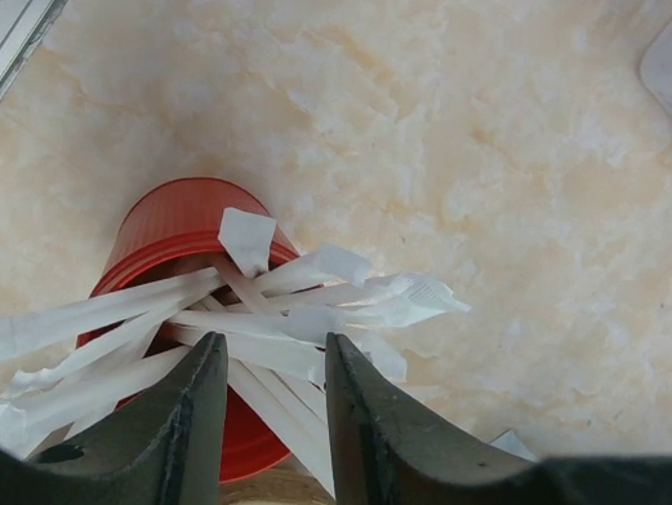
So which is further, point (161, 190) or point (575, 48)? point (575, 48)
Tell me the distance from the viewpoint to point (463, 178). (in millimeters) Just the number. 384
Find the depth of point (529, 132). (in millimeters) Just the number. 387
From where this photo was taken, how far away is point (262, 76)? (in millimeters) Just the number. 331
